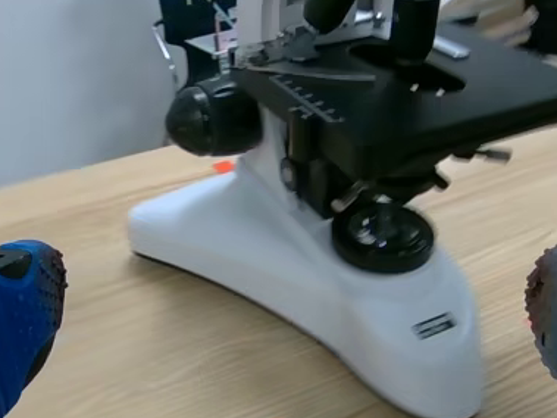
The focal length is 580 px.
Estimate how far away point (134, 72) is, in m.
1.499
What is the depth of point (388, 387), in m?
0.335
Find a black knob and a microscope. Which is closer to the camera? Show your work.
Black knob: pixel (213, 119), depth ≈ 37.6 cm
Microscope: pixel (344, 100), depth ≈ 26.5 cm
Compare the depths: 26.5 < 37.6
Answer: microscope
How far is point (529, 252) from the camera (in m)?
0.470
